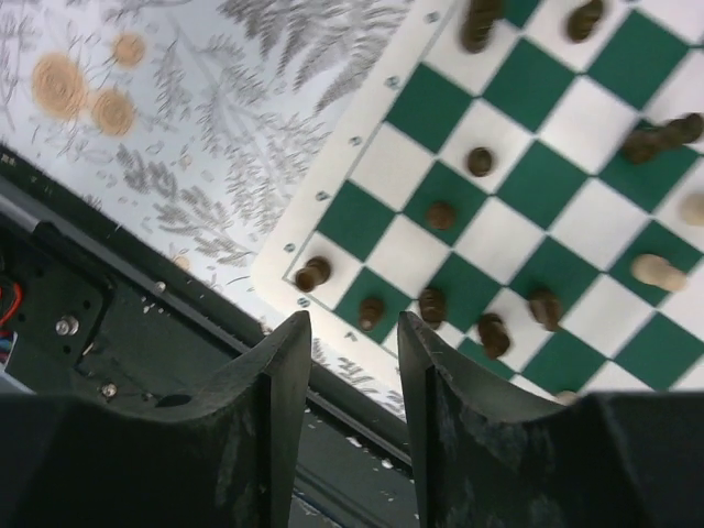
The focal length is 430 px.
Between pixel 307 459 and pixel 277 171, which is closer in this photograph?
pixel 277 171

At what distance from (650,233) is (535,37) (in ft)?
0.391

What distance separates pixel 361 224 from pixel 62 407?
0.225 metres

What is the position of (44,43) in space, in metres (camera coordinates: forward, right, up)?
(0.268, -0.196, 0.142)

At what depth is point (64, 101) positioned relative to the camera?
0.273 metres

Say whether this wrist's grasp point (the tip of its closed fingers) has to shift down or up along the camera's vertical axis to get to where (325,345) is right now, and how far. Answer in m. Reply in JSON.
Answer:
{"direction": "down", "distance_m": 0.030}

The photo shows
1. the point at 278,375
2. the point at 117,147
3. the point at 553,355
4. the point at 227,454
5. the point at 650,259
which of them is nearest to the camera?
the point at 227,454

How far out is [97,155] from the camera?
277 mm

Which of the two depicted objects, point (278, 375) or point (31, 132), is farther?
point (31, 132)

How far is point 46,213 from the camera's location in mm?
295

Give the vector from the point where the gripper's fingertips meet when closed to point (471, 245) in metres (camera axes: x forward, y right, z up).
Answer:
(0.096, 0.067, 0.032)

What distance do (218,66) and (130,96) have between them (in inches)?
2.43

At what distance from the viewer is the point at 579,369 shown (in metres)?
0.249

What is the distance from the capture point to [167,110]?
10.33 inches

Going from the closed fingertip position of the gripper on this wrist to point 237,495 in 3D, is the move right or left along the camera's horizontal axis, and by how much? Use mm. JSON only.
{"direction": "left", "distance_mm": 16}

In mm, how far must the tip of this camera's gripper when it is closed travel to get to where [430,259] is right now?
114

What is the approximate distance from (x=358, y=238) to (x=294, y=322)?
13.1cm

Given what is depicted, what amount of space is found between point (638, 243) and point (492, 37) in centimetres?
13.4

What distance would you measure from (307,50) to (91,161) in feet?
0.522

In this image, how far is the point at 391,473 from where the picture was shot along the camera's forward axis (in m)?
0.284

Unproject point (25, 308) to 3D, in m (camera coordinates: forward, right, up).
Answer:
(0.302, -0.234, -0.028)

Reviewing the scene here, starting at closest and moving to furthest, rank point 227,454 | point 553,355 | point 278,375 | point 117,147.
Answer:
point 227,454 < point 278,375 < point 553,355 < point 117,147

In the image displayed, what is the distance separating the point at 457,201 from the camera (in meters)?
0.242

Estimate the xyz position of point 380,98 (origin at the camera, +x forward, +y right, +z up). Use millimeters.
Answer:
(238, 13, 94)

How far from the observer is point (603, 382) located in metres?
0.248

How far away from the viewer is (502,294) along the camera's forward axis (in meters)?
0.248

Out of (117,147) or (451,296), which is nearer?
(451,296)
